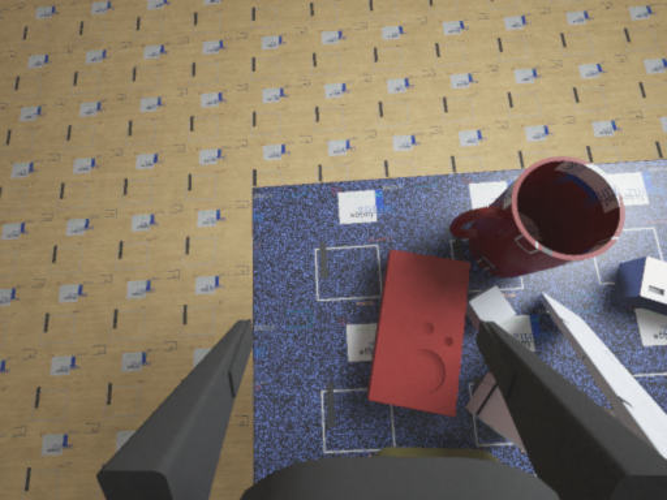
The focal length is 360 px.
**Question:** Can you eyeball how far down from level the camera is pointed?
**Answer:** around 77°

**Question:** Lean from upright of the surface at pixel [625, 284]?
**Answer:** around 0°

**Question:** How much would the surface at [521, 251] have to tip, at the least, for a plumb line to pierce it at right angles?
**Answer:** around 89°

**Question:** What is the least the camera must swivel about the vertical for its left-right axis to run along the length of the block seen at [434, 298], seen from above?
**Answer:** around 80°

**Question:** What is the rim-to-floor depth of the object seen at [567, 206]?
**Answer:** around 11.1 cm

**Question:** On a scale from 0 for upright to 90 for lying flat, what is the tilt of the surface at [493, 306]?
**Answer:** around 90°

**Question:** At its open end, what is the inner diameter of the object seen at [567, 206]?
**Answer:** around 7.9 cm

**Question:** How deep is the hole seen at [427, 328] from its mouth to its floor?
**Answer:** around 0.3 cm

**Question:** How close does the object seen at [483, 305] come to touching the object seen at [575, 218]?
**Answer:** around 1.8 cm

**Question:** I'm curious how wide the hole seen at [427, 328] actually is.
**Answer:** around 1.2 cm

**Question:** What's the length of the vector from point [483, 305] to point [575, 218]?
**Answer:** around 11.5 cm

